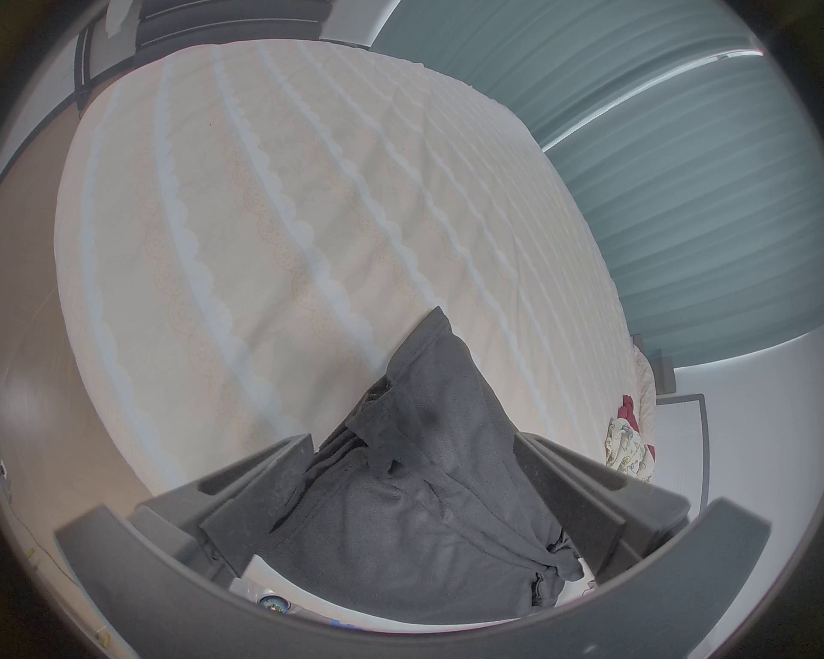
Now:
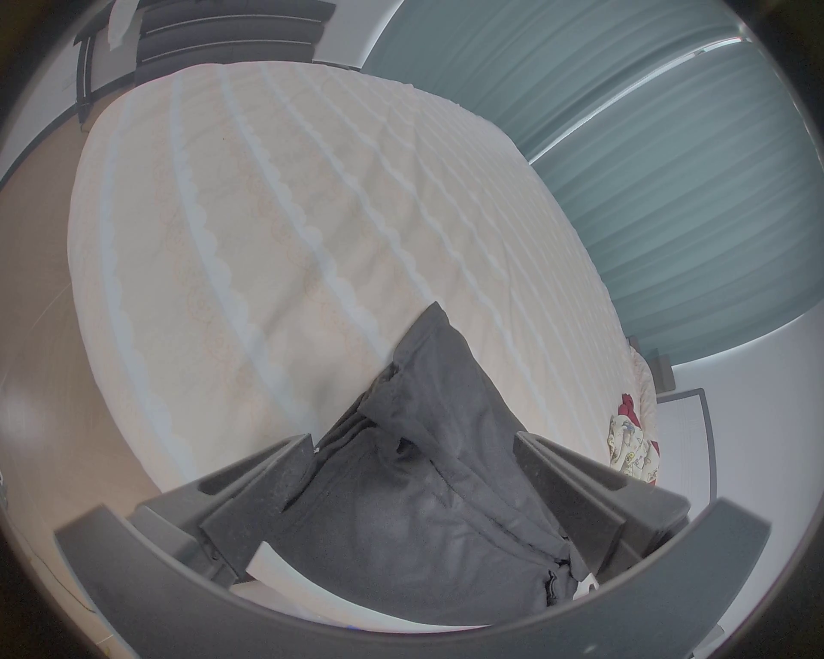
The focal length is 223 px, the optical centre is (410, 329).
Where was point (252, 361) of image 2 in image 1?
[236, 376]
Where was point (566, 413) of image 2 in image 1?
[566, 418]
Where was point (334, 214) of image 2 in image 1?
[328, 207]
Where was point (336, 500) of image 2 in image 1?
[326, 515]
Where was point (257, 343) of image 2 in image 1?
[242, 356]
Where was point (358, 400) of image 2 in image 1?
[349, 416]
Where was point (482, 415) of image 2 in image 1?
[479, 427]
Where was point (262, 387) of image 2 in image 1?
[248, 403]
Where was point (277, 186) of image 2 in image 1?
[266, 176]
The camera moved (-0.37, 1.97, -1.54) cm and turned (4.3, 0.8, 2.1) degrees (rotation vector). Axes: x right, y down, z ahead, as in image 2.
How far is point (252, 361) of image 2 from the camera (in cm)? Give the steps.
In image 1: (236, 376)
Lens distortion: too large to triangulate
Depth: about 12.2 cm
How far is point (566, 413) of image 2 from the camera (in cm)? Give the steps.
In image 1: (566, 418)
Lens distortion: too large to triangulate
Depth: about 32.5 cm
